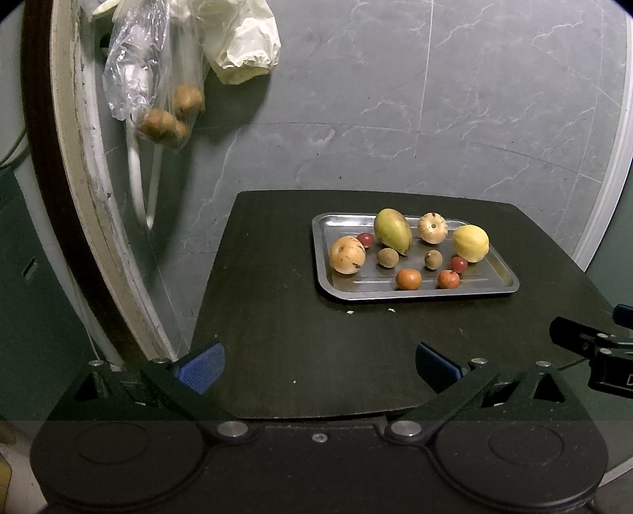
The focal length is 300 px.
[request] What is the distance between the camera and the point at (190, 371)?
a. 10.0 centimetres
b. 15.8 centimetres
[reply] a.
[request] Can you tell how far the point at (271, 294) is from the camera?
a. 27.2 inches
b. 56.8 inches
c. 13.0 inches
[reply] c.
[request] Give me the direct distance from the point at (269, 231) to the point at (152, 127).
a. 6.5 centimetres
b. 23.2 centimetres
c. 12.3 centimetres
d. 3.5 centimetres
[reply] b.
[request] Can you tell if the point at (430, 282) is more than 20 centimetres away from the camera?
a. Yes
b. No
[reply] a.
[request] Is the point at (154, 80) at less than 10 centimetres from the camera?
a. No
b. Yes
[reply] a.
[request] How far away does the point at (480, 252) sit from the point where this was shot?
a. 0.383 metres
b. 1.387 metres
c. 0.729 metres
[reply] a.
